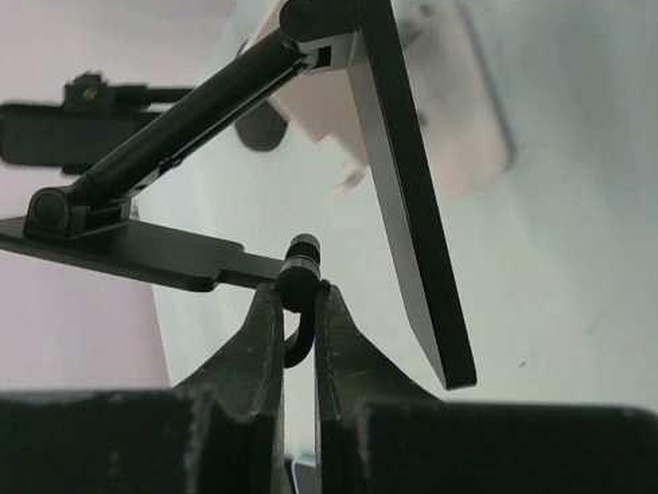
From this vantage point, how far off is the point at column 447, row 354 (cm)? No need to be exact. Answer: ~13 centimeters.
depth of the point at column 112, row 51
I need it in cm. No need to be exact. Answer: ~57 centimeters.
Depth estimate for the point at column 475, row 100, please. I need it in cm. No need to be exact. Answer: ~29 centimeters.
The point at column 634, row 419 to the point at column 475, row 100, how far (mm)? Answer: ~283 millimeters.
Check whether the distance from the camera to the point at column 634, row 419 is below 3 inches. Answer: Yes.
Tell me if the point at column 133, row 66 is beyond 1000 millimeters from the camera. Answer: No.
